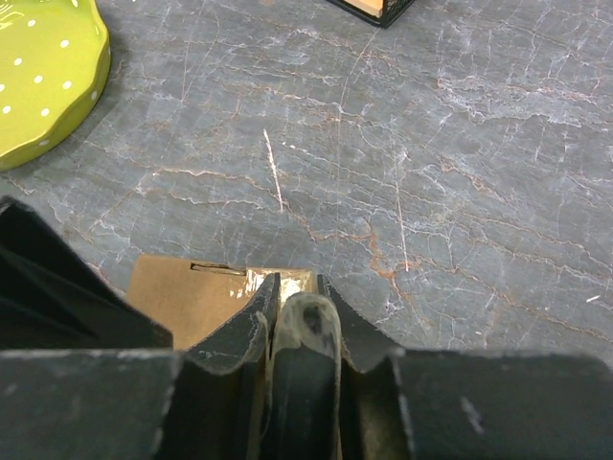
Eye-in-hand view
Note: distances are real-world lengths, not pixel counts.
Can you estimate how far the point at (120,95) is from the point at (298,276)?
roughly 233 mm
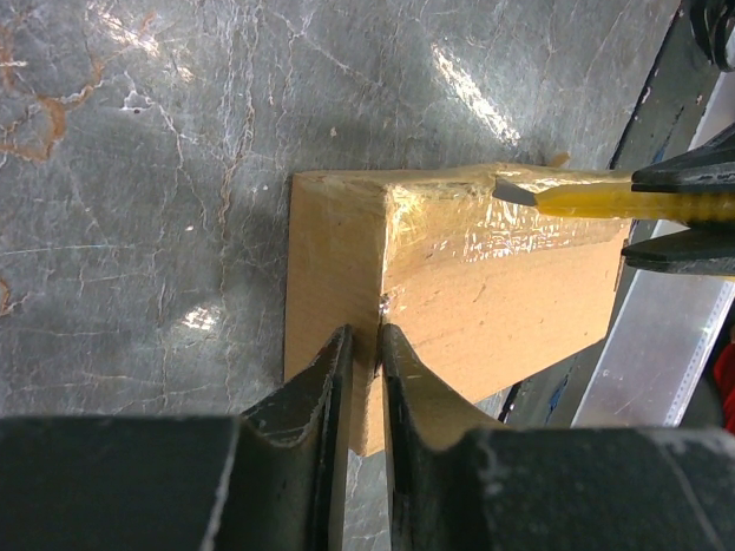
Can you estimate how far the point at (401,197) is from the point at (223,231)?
roughly 62 mm
